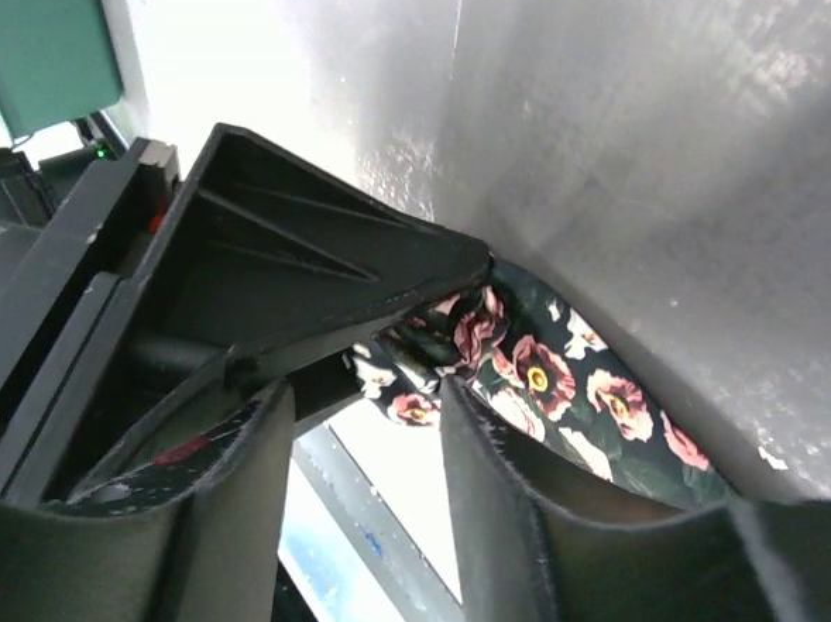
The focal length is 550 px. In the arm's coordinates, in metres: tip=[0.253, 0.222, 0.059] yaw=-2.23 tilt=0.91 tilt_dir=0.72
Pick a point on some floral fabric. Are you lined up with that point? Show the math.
Floral fabric: at (508, 336)
Spot straight below the gripper: (393, 371)
Gap right in the picture ≈ 0.014 m
Gap up in the picture ≈ 0.007 m
Picture right, in the arm's axes = (cos(yaw), sin(yaw)) = (cos(-2.23), sin(-2.23)) = (-0.612, -0.790)
Picture up, in the arm's axes = (-sin(yaw), cos(yaw)) = (0.790, -0.612)
Move = gap right × picture right + gap up × picture up = 0.014 × (-0.612, -0.790) + 0.007 × (0.790, -0.612) = (-0.003, -0.015) m
Goal = tip + move = (0.253, 0.222) + (-0.003, -0.015) = (0.250, 0.207) m
Distance to move = √((-0.003)² + (-0.015)²) = 0.015 m
Lined up (within 0.02 m)? 0.015 < 0.02, so yes
